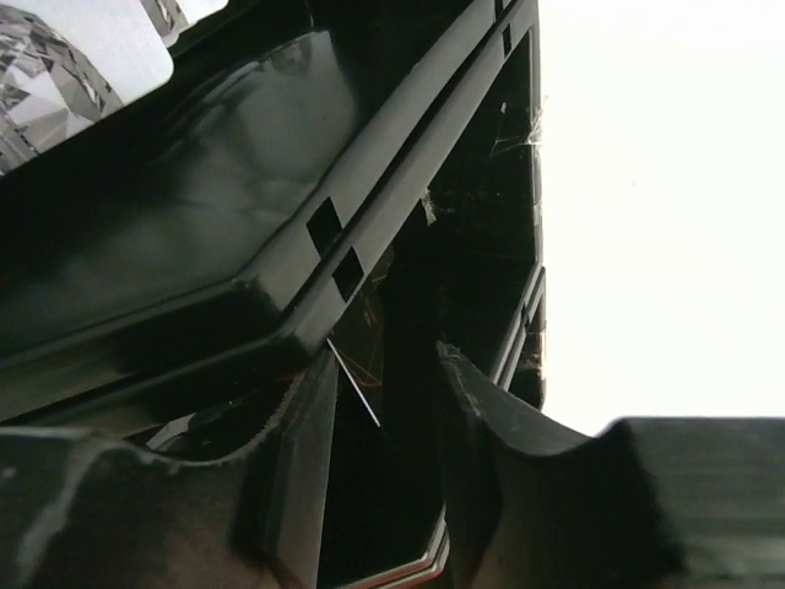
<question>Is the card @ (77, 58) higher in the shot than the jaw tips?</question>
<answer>Yes.</answer>
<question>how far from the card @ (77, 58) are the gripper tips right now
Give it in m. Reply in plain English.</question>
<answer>The card @ (77, 58) lies roughly 0.103 m from the fingertips.</answer>
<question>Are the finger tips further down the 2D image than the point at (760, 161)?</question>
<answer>Yes.</answer>
